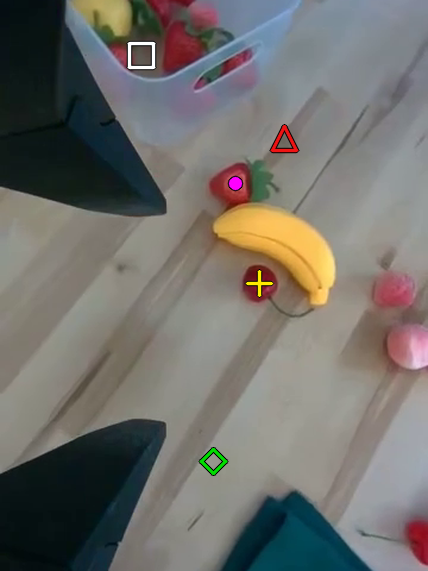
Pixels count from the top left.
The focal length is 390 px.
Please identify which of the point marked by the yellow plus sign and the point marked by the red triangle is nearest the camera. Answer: the point marked by the yellow plus sign
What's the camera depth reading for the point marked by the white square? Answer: 32.5 centimeters
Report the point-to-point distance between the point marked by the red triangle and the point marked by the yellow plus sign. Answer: 13.3 centimeters
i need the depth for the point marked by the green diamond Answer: 25.4 centimeters
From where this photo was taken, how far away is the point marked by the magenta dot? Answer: 27.6 centimeters
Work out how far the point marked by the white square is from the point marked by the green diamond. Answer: 32.2 centimeters
